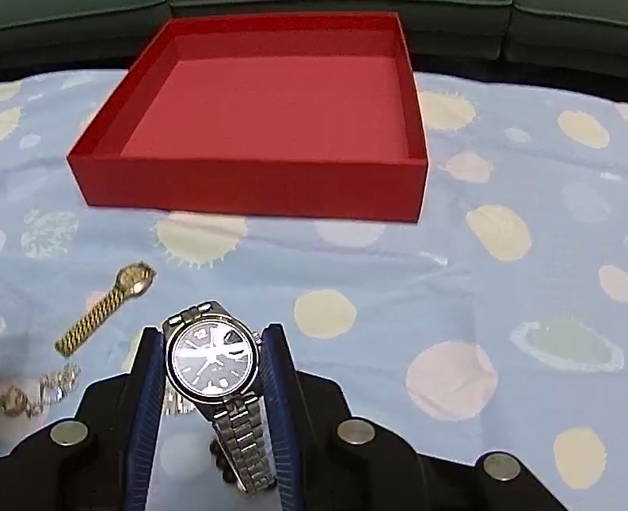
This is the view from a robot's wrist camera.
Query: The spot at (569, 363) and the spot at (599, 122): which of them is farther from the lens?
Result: the spot at (599, 122)
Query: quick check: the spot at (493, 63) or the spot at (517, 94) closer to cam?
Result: the spot at (517, 94)
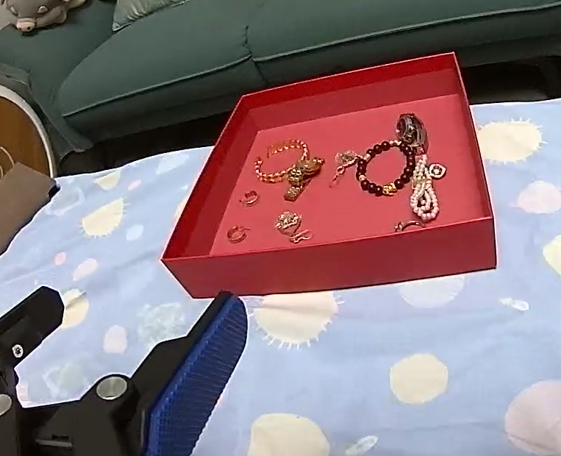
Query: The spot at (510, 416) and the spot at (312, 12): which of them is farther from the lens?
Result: the spot at (312, 12)
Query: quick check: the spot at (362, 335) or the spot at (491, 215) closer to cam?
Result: the spot at (491, 215)
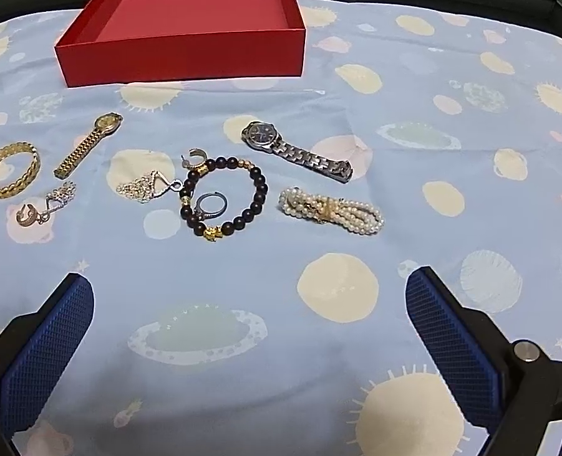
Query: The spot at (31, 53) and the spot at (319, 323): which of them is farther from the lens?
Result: the spot at (31, 53)
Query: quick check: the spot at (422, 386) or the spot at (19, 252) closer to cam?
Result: the spot at (422, 386)
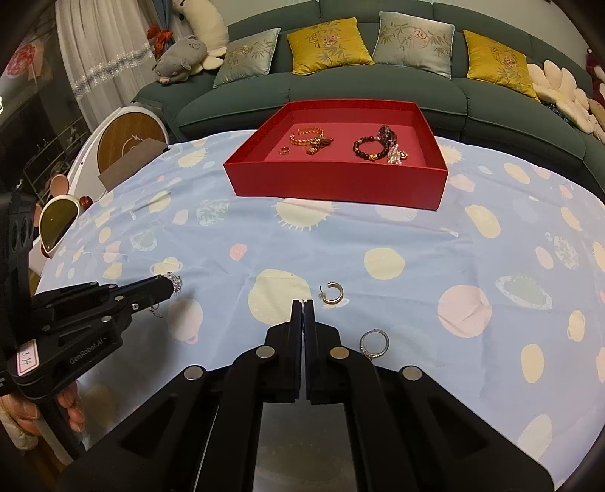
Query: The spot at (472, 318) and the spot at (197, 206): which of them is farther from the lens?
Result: the spot at (197, 206)
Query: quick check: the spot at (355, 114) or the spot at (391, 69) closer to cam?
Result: the spot at (355, 114)
